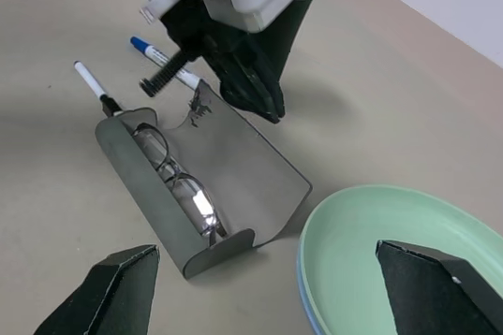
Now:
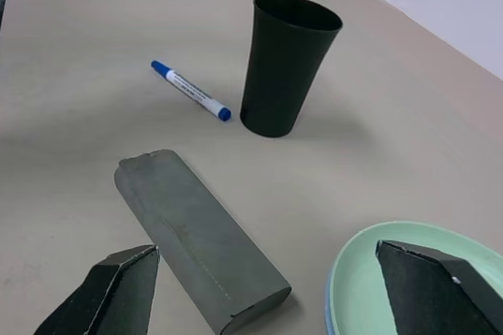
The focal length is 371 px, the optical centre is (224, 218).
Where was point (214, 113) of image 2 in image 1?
[192, 87]
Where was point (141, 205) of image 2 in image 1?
[118, 171]
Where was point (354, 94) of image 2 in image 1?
[333, 66]
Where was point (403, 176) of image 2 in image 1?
[379, 144]
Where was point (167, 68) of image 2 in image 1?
[146, 44]
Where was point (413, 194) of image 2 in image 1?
[389, 160]
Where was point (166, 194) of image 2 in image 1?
[141, 160]
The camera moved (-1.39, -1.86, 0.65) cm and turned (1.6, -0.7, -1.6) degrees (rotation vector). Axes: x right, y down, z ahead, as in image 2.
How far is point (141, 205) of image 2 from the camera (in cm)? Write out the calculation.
Same point in image 1: (118, 171)
Lens distortion: small
Without the rotation = (118, 171) rotated by (-1.6, 0.7, 1.6) degrees = (124, 179)
Parallax in y = 179 - 205 = -26 px
Pixels from centre = 179 - 218 = -39 px
Depth = (focal length × move down - pixels from centre × move ahead) / parallax = (371 × (-1.86) - (-39) × 0.65) / (-26) = (-690.06 - (-25.35)) / (-26) = -664.71 / (-26) = 25.6 cm
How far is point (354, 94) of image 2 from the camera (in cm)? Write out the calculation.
Same point in image 1: (333, 66)
Lens distortion: small
Without the rotation = (333, 66) rotated by (-1.6, 0.7, 1.6) degrees = (341, 81)
Parallax in x = 341 - 354 = -13 px
Pixels from centre = 341 - 224 = 117 px
Depth = (focal length × move right - pixels from centre × move ahead) / parallax = (371 × (-1.39) - 117 × 0.65) / (-13) = (-515.69 - 76.05) / (-13) = -591.74 / (-13) = 45.5 cm
